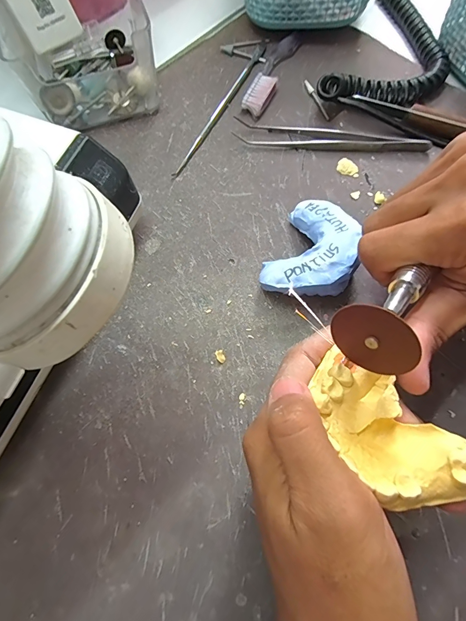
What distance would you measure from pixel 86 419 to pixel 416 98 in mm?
330

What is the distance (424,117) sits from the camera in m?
0.263

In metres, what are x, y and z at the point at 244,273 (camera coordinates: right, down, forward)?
(0.007, -0.025, 0.234)

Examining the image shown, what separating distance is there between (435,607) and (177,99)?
0.364 metres

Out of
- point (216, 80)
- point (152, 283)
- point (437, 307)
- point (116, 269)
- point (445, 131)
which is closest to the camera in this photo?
point (116, 269)

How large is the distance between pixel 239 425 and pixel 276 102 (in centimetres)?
25.1

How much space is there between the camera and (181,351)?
0.215 meters

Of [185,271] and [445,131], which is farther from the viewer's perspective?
[445,131]

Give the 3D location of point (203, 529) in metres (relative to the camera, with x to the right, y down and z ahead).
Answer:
(-0.015, 0.112, 0.181)

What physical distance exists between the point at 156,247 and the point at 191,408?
0.110 m

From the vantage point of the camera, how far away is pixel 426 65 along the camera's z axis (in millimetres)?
291

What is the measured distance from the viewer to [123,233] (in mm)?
110

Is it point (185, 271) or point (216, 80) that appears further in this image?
point (216, 80)

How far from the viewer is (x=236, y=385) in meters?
0.208

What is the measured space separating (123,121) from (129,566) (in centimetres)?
29.8

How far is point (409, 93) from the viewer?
0.904 feet

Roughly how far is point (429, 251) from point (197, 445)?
151 mm

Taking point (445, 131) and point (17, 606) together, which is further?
point (445, 131)

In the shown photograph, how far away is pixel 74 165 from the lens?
0.182 meters

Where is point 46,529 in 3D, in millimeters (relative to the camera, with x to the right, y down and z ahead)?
(-96, 113, 182)

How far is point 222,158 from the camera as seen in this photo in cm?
26.7

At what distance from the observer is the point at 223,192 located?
0.839ft

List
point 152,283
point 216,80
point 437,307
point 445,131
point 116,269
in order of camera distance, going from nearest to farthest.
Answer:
1. point 116,269
2. point 437,307
3. point 152,283
4. point 445,131
5. point 216,80
